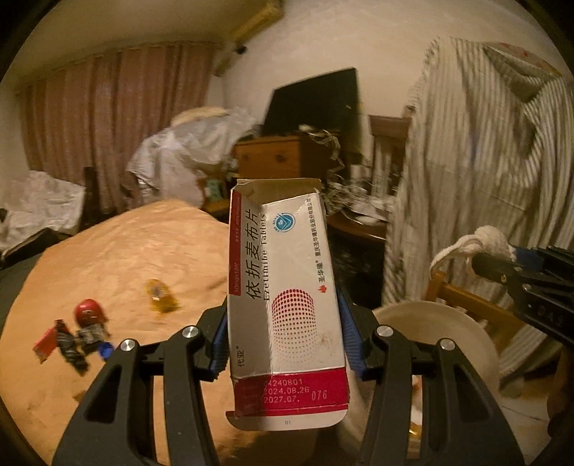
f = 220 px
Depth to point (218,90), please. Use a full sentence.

In this image, the depth of point (218,90) is roughly 242.2 cm.

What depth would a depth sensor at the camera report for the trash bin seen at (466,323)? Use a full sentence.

The camera sees the trash bin seen at (466,323) at a depth of 26.7 cm.

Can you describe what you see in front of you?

I see a white and red box with Chinese writing held up in black gripper fingers, in a bedroom with a peach-covered bed, a white bin, curtains and wooden furniture.

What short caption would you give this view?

Gripper holding a box in a bedroom

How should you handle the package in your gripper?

Grip it lightly to avoid crushing it

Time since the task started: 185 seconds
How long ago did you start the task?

185 seconds ago

